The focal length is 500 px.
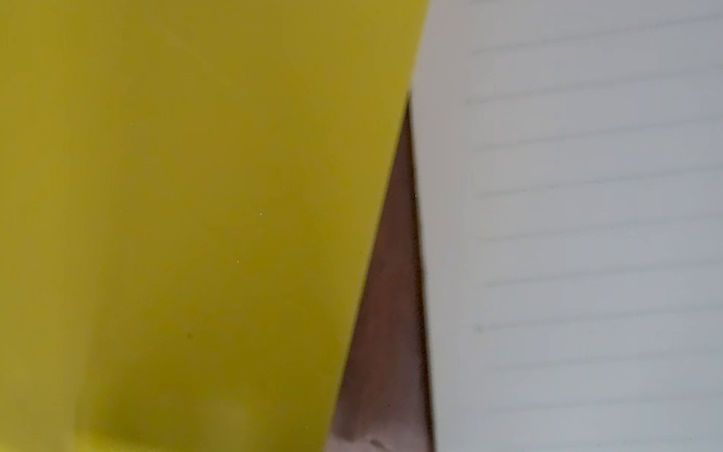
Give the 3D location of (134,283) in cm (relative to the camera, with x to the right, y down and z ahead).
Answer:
(-4.4, 1.1, 9.0)

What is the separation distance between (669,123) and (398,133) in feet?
0.151

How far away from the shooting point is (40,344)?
89mm

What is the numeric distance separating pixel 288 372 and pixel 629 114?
0.075m

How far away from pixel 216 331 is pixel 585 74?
8.0 centimetres

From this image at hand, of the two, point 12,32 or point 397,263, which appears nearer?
point 12,32

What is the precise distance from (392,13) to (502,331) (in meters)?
0.061

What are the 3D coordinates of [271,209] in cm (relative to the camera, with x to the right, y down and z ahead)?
(-1.7, -0.3, 9.1)

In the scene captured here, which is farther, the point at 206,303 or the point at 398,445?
the point at 398,445

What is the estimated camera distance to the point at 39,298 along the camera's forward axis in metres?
0.088

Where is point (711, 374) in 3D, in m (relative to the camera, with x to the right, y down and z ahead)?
(0.062, 0.025, 0.117)

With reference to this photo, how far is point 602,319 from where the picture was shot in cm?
11.3

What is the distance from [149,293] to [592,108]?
87mm

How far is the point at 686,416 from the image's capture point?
11.9cm

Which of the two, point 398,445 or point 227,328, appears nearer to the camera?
point 227,328

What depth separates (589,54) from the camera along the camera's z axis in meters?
0.102

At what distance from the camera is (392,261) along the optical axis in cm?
10.5

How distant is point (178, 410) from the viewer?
9.6cm

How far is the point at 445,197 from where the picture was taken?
103mm

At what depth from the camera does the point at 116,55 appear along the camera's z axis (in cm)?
8.1

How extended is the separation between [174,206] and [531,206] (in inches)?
2.62
